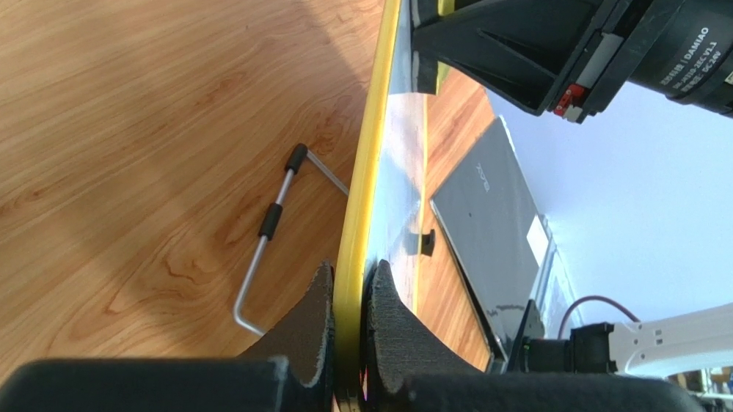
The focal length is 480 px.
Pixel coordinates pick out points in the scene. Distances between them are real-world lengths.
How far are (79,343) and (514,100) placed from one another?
252mm

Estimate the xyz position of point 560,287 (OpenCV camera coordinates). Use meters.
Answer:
(0.351, 0.148, 0.865)

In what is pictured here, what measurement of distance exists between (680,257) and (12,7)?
90.3 cm

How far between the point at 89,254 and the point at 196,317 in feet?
0.237

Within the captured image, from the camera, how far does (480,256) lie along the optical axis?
613mm

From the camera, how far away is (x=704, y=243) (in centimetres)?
75.4

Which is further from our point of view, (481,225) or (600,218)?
(600,218)

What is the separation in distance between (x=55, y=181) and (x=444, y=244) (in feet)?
1.346

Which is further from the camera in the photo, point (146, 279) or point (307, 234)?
point (307, 234)

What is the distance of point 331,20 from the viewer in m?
0.444

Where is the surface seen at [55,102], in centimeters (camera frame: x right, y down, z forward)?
(-15.9, -5.3, 23.7)

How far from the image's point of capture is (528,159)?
2.599ft

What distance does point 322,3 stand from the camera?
1.436 ft

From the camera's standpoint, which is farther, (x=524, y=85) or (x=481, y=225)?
(x=481, y=225)

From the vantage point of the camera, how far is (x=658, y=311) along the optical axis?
0.860m

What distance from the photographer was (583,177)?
0.772 m

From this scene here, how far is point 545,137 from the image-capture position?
0.759 m

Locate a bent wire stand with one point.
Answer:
(269,235)
